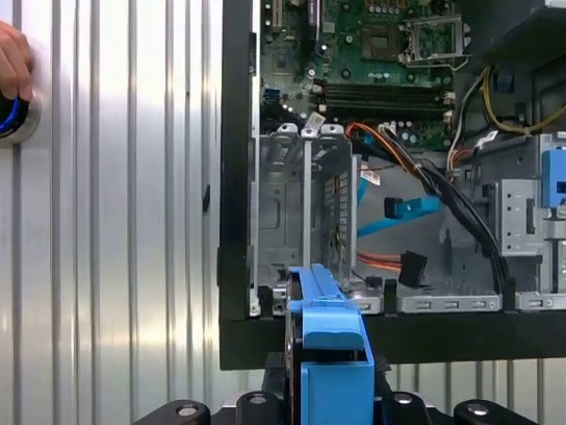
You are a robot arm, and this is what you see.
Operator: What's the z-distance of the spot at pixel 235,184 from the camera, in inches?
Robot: about 11.4 in
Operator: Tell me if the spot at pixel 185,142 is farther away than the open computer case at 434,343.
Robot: yes
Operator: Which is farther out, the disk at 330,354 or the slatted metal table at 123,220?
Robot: the slatted metal table
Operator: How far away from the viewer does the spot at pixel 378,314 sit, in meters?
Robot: about 0.302 m
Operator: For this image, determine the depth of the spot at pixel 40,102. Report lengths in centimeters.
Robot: about 44.9 cm
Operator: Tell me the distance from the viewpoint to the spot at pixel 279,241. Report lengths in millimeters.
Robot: about 461 mm
